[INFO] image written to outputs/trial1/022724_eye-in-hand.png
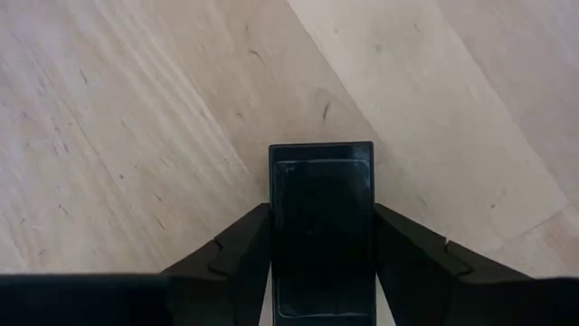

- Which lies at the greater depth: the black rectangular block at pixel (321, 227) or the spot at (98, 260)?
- the spot at (98, 260)
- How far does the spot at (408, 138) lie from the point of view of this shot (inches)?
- 4.4 inches
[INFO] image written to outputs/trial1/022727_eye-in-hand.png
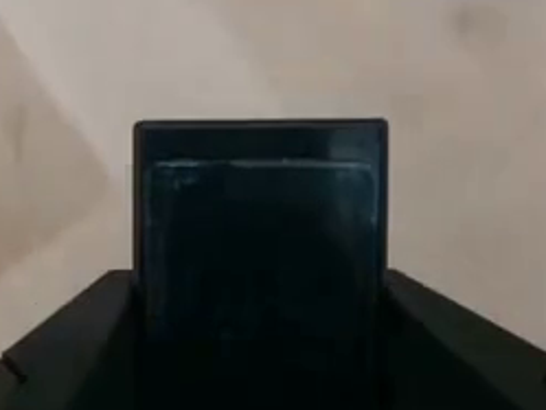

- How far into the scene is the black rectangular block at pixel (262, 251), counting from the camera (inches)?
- 3.8 inches
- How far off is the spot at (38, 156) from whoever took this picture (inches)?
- 6.9 inches
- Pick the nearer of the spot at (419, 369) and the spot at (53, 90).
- the spot at (419, 369)
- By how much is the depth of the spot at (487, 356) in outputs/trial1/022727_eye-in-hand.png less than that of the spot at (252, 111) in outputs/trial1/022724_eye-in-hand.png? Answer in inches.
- 1.3 inches
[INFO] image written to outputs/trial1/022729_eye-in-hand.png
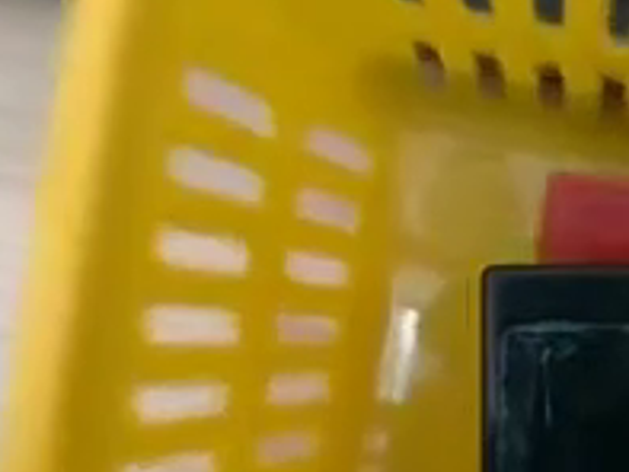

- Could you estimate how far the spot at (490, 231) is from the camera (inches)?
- 5.2 inches
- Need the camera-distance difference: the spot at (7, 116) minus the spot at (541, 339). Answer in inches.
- 2.4 inches
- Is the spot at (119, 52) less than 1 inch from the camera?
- no
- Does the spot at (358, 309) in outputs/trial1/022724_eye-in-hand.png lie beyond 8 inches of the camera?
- no
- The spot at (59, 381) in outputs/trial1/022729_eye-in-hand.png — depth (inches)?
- 3.3 inches
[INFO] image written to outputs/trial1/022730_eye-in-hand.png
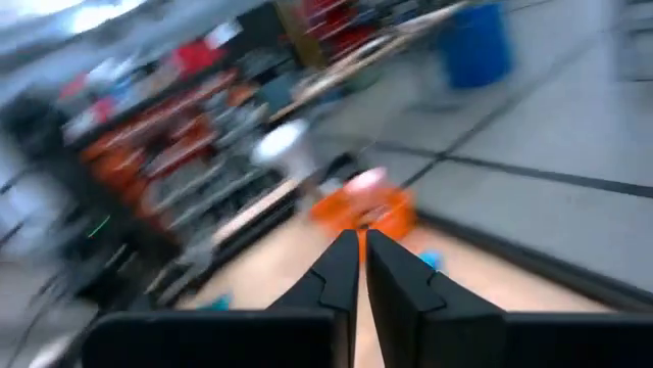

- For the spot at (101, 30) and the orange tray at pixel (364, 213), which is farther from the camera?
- the spot at (101, 30)
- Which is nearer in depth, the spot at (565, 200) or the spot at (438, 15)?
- the spot at (565, 200)
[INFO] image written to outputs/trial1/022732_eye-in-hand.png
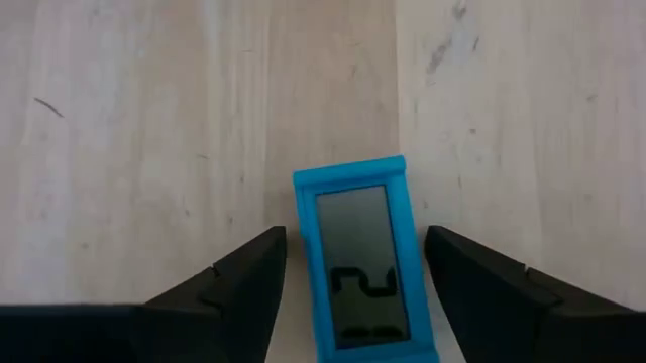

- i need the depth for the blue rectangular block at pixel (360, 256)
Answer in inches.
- 3.8 inches
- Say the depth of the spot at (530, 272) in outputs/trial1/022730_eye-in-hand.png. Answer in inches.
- 13.6 inches
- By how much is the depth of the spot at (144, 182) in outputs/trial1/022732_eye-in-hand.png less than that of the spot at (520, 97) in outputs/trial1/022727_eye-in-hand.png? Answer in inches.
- 2.8 inches
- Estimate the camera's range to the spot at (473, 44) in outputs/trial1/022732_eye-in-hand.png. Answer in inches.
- 4.6 inches
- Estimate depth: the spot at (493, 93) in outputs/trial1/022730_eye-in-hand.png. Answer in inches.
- 107.3 inches
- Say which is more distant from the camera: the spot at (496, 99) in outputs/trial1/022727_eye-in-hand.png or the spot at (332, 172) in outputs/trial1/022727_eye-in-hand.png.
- the spot at (496, 99) in outputs/trial1/022727_eye-in-hand.png
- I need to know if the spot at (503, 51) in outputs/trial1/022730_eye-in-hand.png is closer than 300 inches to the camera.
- yes
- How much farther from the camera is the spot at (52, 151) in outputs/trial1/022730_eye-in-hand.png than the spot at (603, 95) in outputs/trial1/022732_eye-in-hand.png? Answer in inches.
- 13.4 inches
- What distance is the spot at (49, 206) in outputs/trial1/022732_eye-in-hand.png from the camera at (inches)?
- 4.7 inches
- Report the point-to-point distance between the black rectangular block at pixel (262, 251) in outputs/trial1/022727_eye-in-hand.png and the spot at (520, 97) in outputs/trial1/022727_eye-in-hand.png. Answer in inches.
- 4.6 inches
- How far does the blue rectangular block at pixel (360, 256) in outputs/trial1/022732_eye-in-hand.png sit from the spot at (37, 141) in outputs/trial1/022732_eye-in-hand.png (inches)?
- 5.1 inches
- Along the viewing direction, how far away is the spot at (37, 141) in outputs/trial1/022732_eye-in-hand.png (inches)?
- 4.9 inches
